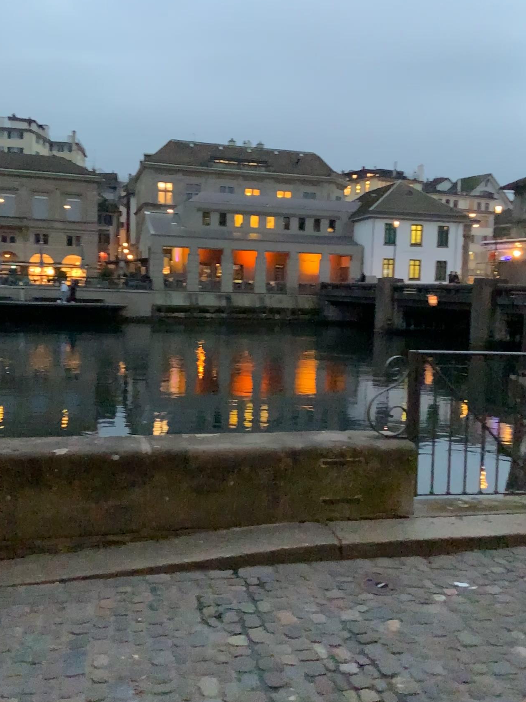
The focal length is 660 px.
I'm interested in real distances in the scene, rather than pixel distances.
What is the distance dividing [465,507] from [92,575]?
93.0 inches

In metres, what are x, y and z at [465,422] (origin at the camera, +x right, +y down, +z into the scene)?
(1.34, 0.47, 4.37)

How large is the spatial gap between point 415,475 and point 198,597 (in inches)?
69.4

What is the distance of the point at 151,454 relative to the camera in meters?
3.86

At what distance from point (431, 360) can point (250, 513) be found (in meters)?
1.54

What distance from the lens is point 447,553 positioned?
378 cm

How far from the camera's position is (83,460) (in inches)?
146

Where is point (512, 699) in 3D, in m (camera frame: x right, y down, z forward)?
(0.88, 1.23, 2.38)

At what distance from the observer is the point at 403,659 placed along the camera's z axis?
2.63m

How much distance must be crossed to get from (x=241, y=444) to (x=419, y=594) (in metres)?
1.34

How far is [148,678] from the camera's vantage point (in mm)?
2457

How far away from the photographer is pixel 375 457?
13.7 feet

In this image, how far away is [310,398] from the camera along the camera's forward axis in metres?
4.25

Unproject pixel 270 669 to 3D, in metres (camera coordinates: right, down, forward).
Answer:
(0.03, 1.21, 2.54)

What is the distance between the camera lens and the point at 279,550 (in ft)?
12.2

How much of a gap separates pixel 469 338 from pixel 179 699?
115 inches

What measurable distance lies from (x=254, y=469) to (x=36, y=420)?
52.1 inches

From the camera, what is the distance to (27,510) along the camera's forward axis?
3.65 metres
